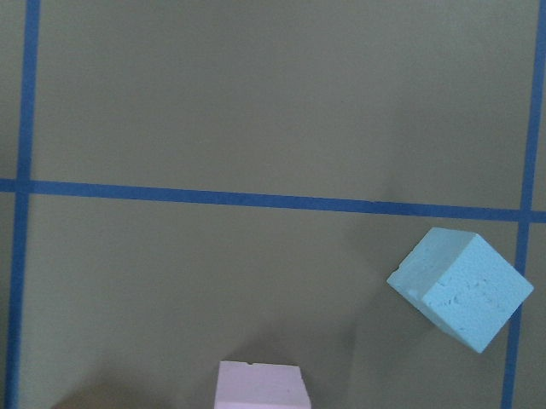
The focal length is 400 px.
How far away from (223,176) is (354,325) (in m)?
0.16

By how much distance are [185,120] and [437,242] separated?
0.21 metres

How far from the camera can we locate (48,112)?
295 millimetres

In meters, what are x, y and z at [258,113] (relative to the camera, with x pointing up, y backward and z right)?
(0.072, -0.308, -0.012)

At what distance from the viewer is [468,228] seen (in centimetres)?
32.7

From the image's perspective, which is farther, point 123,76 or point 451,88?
point 451,88

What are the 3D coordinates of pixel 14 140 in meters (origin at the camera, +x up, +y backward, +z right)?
(0.049, -0.294, -0.193)

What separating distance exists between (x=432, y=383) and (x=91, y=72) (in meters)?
0.37

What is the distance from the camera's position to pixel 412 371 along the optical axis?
328 millimetres

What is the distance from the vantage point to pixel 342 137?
12.36 inches

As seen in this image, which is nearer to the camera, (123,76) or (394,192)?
(123,76)

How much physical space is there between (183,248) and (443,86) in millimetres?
244

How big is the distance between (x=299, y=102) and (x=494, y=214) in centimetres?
18.6

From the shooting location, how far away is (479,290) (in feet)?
0.87

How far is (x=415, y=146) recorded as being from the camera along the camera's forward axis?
319 millimetres

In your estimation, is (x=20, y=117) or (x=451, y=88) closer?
(x=20, y=117)

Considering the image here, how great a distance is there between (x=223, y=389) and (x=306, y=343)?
0.08 metres

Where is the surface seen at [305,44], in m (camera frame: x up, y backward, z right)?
(0.126, -0.308, 0.026)

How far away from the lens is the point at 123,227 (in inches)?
11.97

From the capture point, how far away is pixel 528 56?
32.3 cm

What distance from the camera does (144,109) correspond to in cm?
30.1
